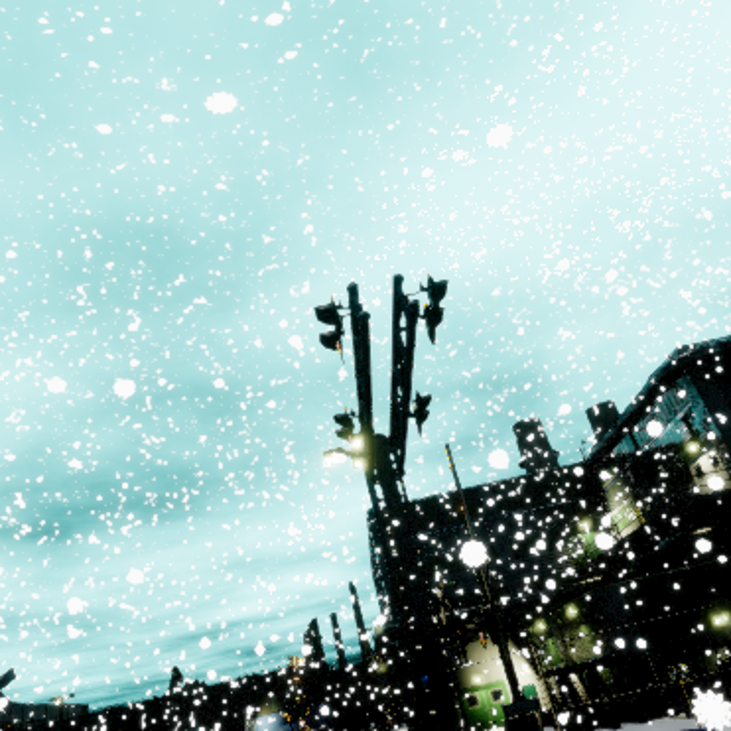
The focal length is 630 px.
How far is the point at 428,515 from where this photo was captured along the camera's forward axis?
4416 centimetres

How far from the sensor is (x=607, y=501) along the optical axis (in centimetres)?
4367

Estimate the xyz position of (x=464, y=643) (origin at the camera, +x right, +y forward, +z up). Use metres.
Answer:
(2.16, 13.64, -6.22)

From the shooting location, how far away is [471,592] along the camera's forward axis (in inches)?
1635

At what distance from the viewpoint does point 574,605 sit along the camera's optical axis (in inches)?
1181

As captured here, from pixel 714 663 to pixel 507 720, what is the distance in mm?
17408

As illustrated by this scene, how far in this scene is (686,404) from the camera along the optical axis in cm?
3208

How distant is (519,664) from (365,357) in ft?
117

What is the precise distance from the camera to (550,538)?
142 feet

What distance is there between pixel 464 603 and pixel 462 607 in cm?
29

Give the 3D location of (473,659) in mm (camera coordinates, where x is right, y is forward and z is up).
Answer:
(6894, 39471, -19027)

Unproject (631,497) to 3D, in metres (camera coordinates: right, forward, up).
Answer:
(16.65, 39.79, -8.56)

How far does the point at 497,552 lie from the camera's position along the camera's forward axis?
1677 inches

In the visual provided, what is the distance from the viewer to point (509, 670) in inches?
510

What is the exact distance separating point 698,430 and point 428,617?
22.9 meters

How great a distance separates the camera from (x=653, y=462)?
36.6 metres

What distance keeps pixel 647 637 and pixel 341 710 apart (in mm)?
21018
